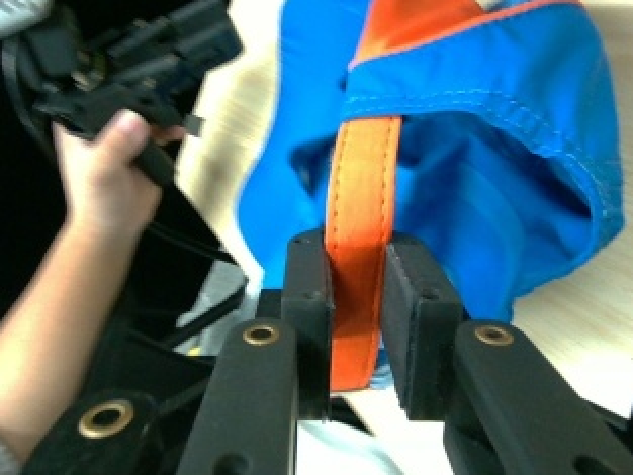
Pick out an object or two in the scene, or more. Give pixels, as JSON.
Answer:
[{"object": "blue cap", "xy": [494, 148]}]

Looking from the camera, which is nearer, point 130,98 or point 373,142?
point 373,142

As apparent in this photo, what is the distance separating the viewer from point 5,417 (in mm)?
330

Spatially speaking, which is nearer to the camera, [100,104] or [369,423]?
[369,423]

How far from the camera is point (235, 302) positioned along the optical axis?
1.49 m

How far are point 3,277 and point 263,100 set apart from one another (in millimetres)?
1048

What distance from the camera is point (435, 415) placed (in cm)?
8.1

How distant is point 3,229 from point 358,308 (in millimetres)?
1177

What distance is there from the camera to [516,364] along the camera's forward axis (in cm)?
6.3

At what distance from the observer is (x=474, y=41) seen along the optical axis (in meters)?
0.09

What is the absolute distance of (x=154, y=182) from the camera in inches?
13.93

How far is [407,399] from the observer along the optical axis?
8.1 centimetres

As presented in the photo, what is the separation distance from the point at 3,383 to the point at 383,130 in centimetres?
37.5

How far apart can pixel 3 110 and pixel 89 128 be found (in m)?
0.81

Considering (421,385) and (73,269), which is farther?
(73,269)

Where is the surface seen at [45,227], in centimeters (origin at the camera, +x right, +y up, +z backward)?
(-65.9, 2.4, -106.1)

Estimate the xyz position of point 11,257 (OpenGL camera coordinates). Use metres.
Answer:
(-0.743, -0.049, -1.060)

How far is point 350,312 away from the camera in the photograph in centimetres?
10.5
